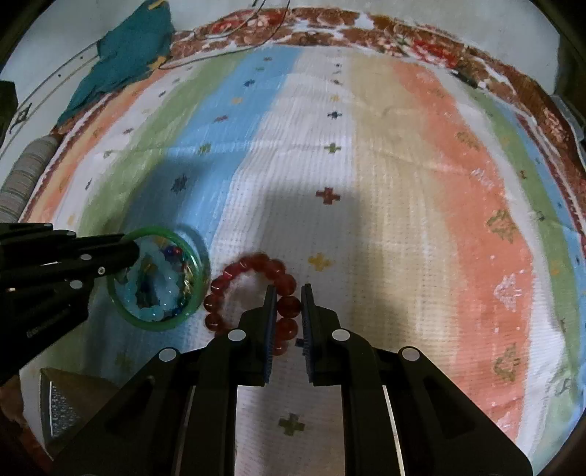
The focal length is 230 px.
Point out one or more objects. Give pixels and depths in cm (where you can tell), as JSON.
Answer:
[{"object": "pale blue beads", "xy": [167, 278], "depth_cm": 15.8}, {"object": "red bracelet", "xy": [256, 265]}]

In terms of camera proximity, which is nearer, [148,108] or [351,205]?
[351,205]

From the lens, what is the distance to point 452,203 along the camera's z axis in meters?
0.17

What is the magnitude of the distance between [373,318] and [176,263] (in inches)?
5.98

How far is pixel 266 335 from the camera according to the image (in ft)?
0.26

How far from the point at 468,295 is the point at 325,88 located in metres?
0.31

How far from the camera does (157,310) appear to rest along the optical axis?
0.475ft

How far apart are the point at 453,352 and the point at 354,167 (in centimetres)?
17.6

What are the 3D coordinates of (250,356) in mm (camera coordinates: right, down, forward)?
(-14, 41, 70)

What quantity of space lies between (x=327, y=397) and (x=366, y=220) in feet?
0.43

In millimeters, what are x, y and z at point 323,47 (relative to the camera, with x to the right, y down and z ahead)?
(73, -457, 388)

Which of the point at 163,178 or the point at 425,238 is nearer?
the point at 425,238

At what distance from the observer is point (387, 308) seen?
5.40 inches

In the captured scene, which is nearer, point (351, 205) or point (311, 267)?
point (311, 267)

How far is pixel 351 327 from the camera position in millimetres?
134

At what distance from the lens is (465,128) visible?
0.23 metres

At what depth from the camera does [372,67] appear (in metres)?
0.32

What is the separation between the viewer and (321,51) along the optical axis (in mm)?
367
